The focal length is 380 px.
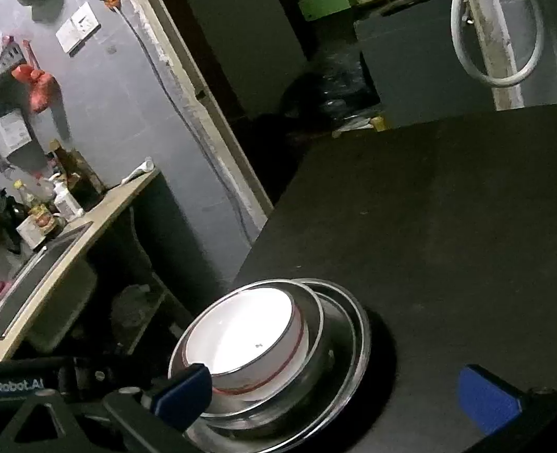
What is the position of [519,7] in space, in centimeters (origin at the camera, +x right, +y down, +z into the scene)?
(42.5, -43.5, 53.9)

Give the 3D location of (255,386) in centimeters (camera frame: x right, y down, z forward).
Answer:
(-1.6, 9.9, 22.7)

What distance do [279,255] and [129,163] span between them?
2.949 ft

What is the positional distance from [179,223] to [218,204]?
0.187 m

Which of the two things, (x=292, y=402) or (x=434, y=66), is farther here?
(x=434, y=66)

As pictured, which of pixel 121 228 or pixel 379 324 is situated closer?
pixel 379 324

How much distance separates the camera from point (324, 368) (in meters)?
0.234

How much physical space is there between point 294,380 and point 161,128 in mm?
959

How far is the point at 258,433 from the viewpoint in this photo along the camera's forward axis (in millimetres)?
227

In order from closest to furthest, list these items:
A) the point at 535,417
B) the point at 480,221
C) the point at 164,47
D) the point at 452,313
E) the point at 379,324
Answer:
1. the point at 535,417
2. the point at 452,313
3. the point at 379,324
4. the point at 480,221
5. the point at 164,47

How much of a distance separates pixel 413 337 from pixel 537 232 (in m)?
0.151

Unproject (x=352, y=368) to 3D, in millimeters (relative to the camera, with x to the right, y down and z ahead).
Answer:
(47, 91, 235)

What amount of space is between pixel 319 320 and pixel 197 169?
910mm

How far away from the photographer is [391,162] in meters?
0.495

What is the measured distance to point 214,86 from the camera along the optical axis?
1.005 metres

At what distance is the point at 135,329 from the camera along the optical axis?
3.868ft

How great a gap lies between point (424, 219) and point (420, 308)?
11.5cm

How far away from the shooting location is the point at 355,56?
68.19 inches

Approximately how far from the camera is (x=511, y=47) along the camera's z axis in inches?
23.93

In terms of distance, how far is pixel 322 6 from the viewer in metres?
1.708

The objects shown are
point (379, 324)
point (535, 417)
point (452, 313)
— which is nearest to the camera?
point (535, 417)

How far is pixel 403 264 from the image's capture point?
334 millimetres
